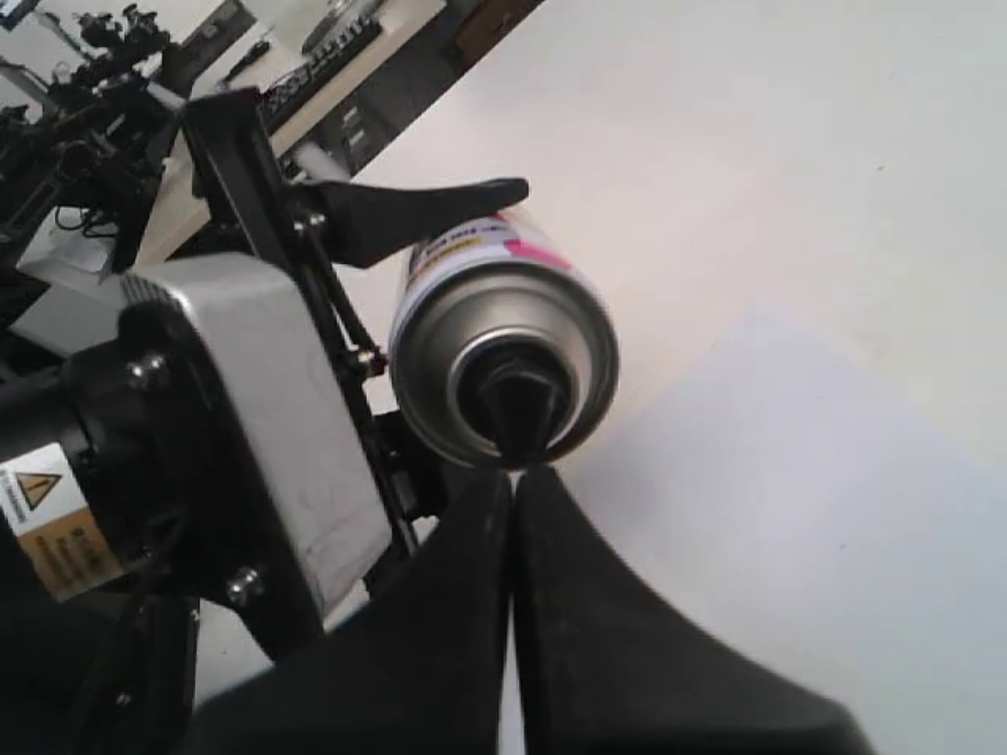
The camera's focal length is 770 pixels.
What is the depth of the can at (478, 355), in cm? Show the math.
Physical size ~ 5.4 cm
Edge pixels: (396, 395), (599, 298)
Size in pixels = sqrt((599 - 396)**2 + (395 - 298)**2) = 225 px
Distance = focal length * physical size / size in pixels = 770 * 5.4 / 225 = 18.5 cm
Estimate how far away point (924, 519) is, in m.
0.268
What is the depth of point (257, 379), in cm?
14.1
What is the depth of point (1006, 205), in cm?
32.5
